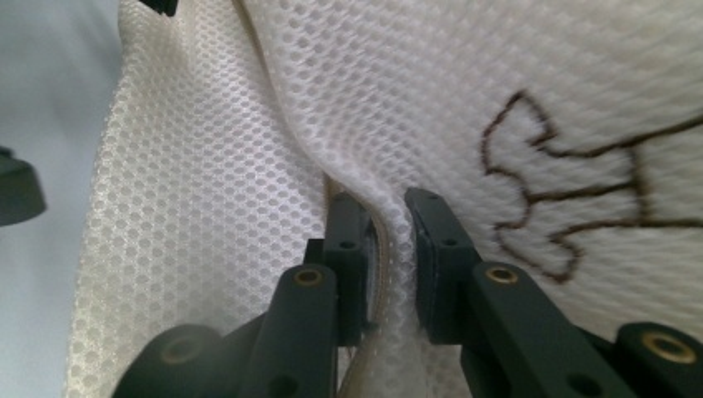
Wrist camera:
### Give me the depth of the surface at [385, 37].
Around 8.8 cm.

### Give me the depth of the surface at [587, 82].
Around 8.3 cm.

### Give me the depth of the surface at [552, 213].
Around 7.8 cm.

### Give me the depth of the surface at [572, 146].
Around 8.4 cm.

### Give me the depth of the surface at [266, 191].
Around 9.9 cm.

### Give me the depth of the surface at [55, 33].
Around 15.4 cm.

